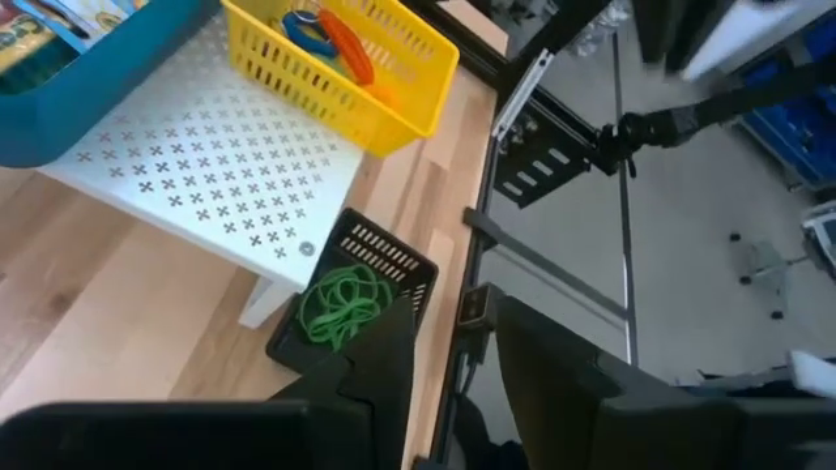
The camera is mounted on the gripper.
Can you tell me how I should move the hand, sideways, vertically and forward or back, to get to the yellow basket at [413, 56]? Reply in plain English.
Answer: 1.7 cm to the left, 7.8 cm up and 28.3 cm forward to reach the yellow basket at [413, 56].
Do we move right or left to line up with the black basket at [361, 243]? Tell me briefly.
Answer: Pretty sure it's left.
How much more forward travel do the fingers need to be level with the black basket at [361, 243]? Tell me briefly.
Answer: 30.5 cm from the fingertips.
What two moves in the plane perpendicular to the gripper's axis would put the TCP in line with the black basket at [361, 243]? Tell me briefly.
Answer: Go 7.2 cm to the left and 9.5 cm down.
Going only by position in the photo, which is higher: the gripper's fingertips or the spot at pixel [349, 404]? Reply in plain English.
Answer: The gripper's fingertips are higher in the photo.
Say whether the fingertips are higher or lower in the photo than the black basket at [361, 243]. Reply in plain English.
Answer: The fingertips are lower in the photo.
